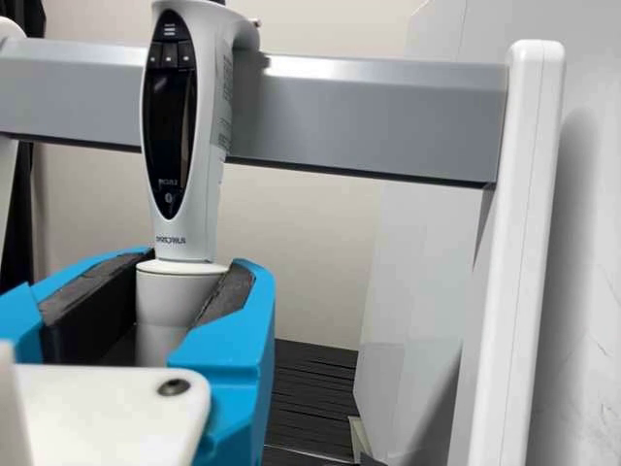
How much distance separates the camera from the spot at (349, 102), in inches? 7 in
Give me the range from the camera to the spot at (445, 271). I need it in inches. 11 in
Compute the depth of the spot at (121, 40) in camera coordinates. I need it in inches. 34 in
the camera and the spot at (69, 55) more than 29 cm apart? no
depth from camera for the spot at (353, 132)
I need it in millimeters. 182 mm
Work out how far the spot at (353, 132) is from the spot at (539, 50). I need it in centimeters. 8 cm
